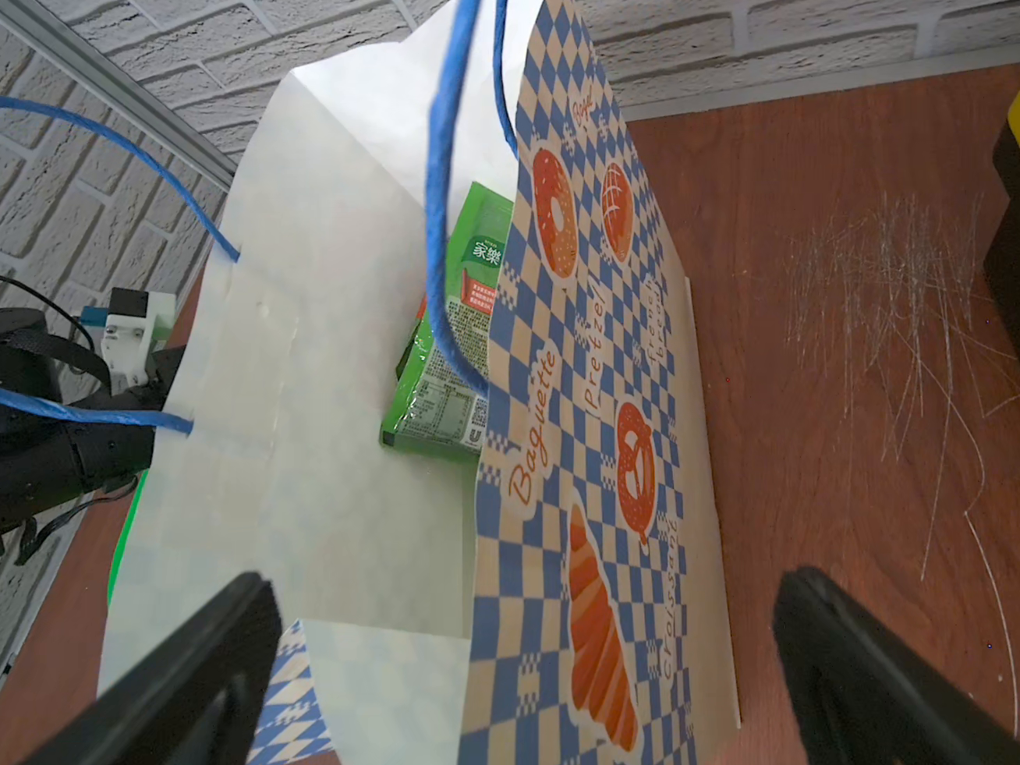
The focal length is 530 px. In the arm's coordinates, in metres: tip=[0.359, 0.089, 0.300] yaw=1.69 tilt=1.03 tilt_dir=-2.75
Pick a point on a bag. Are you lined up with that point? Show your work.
Bag: pixel (501, 599)
Going straight down, the gripper lands at: (718, 616)
Gap right in the image ≈ -0.021 m
Gap up in the image ≈ 0.002 m
Image right, in the arm's axes = (cos(yaw), sin(yaw)) = (cos(1.69), sin(1.69)) = (-0.119, 0.993)
Image up, in the arm's axes = (-sin(yaw), cos(yaw)) = (-0.993, -0.119)
Move = gap right × image right + gap up × image up = -0.021 × (-0.119, 0.993) + 0.002 × (-0.993, -0.119) = (0.001, -0.021) m
Goal = tip + move = (0.359, 0.089) + (0.001, -0.021) = (0.360, 0.068) m
Distance to move = √(0.001² + (-0.021)²) = 0.021 m
Lined up (within 0.02 m)? 0.021 ≥ 0.02, so no
